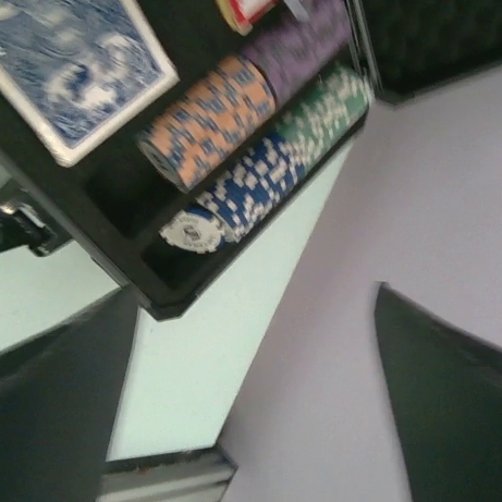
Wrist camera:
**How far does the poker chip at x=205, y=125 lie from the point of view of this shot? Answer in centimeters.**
23.1cm

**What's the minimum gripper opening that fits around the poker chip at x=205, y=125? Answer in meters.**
0.036m

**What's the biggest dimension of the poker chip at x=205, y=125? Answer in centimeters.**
7.2cm

